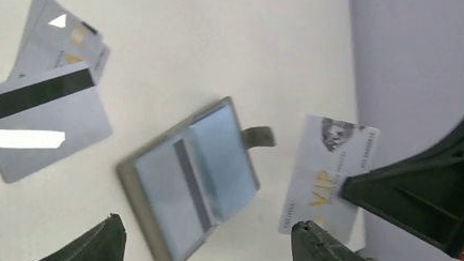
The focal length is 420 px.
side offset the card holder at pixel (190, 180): Left: 27 millimeters
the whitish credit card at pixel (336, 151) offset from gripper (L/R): Right: 81 millimeters
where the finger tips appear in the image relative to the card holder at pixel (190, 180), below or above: Below
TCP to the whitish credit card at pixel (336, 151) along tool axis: 121 millimeters
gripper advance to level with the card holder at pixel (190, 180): 146 millimeters
